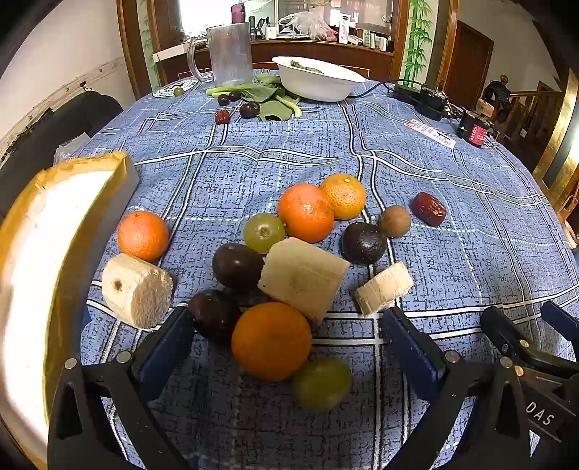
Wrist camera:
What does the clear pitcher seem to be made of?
It seems to be made of clear glass or plastic.

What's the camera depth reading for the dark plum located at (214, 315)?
92 mm.

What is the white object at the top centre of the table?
It is a white bowl.

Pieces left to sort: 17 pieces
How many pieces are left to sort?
There are 17 pieces left to sort.

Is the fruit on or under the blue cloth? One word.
On

